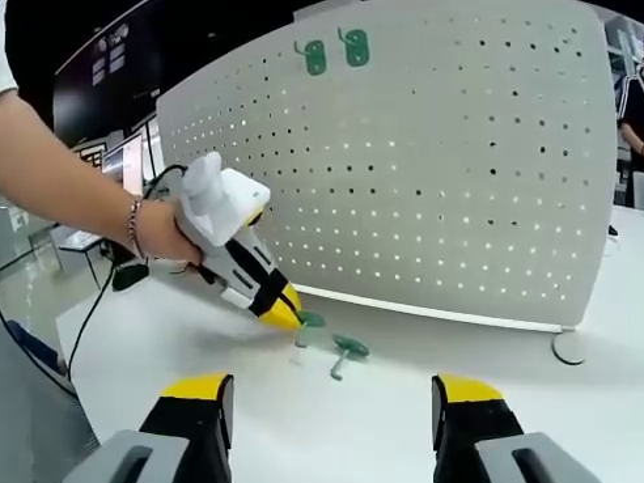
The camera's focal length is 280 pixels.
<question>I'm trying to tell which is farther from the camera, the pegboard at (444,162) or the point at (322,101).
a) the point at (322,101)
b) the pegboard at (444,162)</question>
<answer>a)</answer>
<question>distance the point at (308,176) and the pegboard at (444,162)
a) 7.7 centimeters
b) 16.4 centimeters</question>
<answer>b)</answer>
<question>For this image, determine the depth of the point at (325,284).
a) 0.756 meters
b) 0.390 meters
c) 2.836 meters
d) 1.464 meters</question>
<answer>b)</answer>
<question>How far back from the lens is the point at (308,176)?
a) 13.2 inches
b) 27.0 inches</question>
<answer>a)</answer>
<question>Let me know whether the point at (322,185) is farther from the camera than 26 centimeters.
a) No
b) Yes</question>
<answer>b)</answer>
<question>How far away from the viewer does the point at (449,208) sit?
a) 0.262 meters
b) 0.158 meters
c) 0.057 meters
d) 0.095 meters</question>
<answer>a)</answer>
